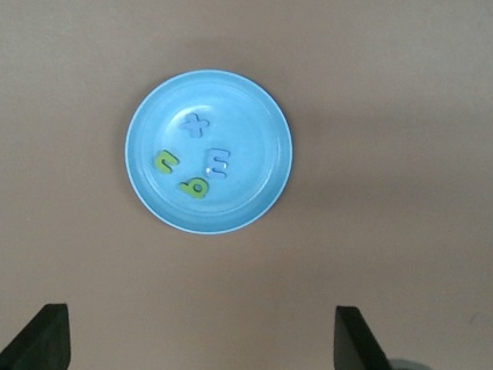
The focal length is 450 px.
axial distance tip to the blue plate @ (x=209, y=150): 0.400m
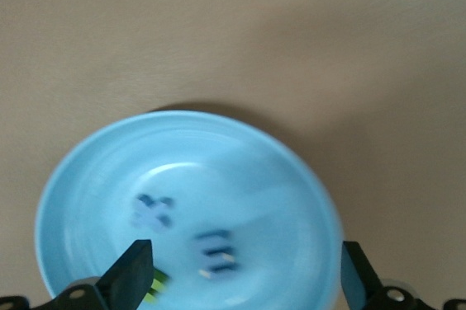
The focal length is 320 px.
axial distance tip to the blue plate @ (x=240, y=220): 0.062m
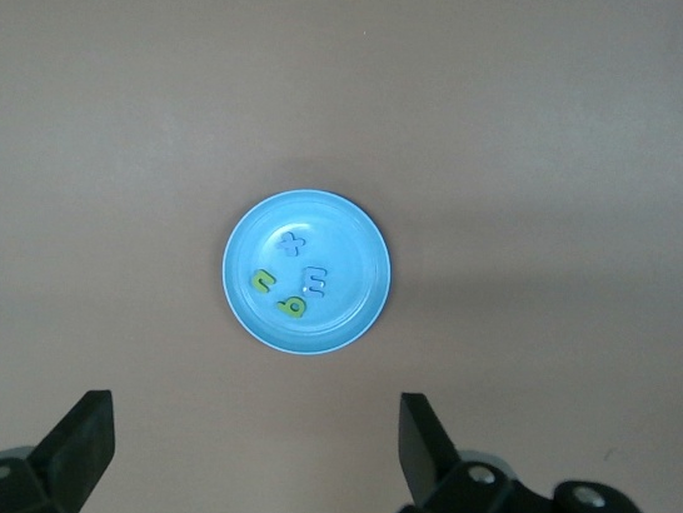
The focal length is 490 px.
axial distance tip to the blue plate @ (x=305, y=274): 0.433m
